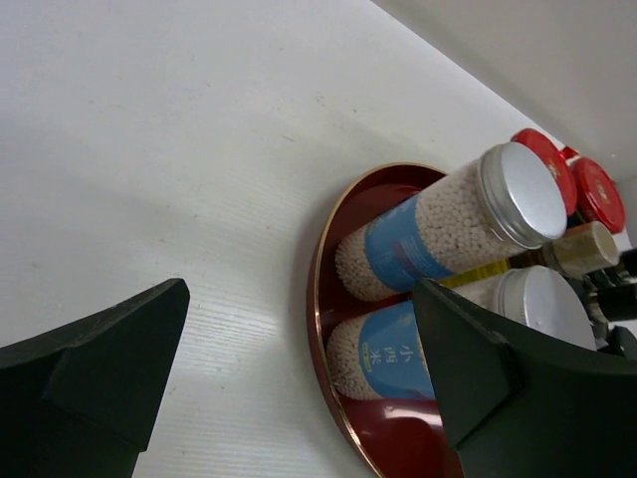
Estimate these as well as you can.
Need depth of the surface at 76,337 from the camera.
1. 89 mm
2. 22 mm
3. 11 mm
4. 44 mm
1
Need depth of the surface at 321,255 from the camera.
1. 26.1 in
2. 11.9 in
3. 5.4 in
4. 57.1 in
2
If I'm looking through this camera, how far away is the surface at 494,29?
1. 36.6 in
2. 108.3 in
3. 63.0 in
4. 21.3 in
4
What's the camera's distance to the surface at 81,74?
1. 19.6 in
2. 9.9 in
2
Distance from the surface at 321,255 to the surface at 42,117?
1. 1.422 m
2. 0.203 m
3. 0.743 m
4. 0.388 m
2
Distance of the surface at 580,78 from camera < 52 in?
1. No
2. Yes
2
